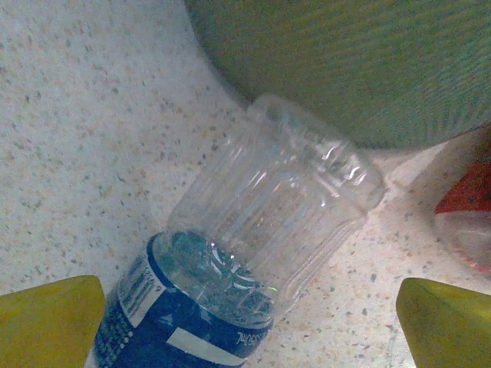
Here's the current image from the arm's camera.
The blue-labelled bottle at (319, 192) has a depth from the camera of sixteen centimetres.
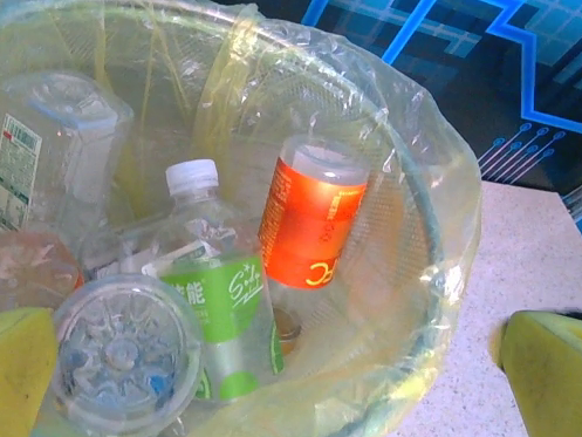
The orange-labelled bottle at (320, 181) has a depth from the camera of twenty-seven centimetres.
